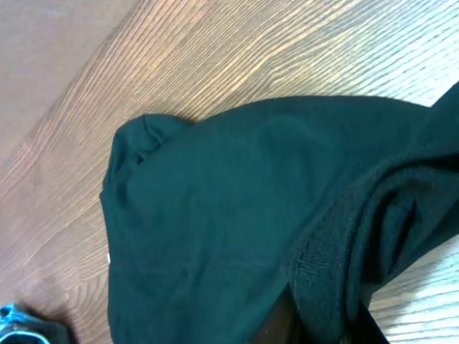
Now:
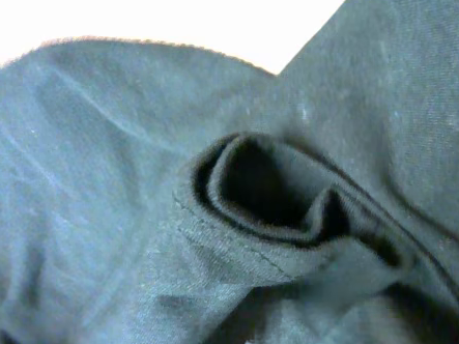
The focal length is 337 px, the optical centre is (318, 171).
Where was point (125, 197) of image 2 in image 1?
[280, 212]
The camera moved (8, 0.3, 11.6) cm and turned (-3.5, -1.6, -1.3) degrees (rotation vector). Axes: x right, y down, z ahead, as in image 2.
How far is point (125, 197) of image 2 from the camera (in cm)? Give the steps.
In image 1: (280, 212)
Lens distortion: small
With the camera's turn undone = (280, 212) rotated by (3.5, 1.6, 1.3) degrees = (289, 190)
Disparity in x = 289 − 125 = 164 px
Pixels from centre = 289 − 318 = -29 px
Depth = (focal length × move right − pixels from centre × move ahead) / disparity = (337 × 8 − (-29) × 11.6) / 164 = (2696 − (-336.4)) / 164 = 3032.4 / 164 = 18.5 cm
